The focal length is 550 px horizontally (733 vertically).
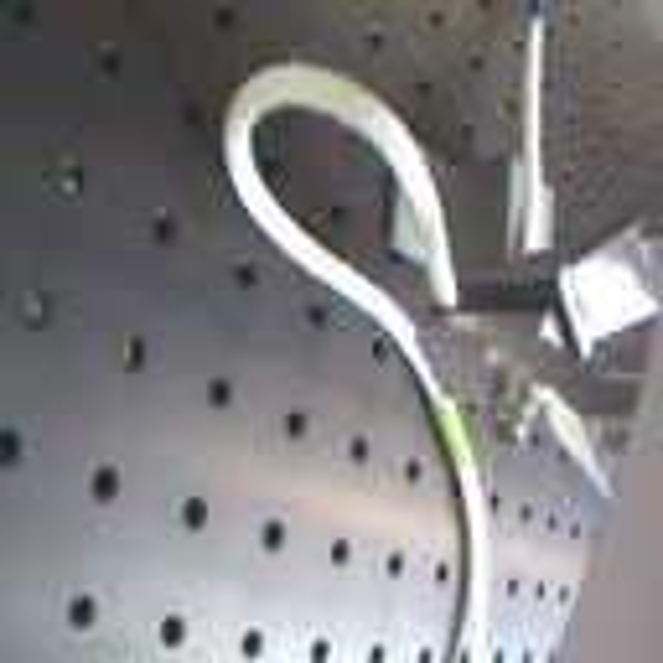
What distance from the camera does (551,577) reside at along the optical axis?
233 millimetres

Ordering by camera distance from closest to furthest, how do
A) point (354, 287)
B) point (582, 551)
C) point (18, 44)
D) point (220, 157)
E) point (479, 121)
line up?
point (18, 44), point (220, 157), point (354, 287), point (479, 121), point (582, 551)

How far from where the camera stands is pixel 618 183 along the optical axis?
11.27 inches

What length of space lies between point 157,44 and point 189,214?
3.5 centimetres

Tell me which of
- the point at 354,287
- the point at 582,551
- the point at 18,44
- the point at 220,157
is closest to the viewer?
the point at 18,44

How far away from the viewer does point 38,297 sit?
0.115 m

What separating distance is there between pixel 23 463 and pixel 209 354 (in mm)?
51

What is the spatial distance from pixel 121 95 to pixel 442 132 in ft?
0.378

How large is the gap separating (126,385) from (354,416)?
7.0cm

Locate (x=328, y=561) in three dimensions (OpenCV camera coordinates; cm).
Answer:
(0.0, 5.0, 15.9)

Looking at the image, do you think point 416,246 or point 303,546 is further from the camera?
point 416,246

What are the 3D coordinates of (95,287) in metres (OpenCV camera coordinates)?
(-0.054, -0.009, 0.121)

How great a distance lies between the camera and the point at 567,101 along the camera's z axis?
25.2 cm

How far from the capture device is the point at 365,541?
167mm

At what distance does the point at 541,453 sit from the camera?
22.7cm

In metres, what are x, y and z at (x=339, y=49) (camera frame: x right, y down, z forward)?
(0.003, -0.068, 0.166)

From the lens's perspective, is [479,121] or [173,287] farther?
[479,121]

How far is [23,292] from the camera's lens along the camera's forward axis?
0.111 m

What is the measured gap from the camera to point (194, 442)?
0.445ft

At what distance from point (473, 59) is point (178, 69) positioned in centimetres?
12.9

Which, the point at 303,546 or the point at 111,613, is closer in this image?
the point at 111,613

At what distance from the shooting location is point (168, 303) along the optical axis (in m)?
0.132

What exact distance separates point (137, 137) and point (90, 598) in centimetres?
8.5
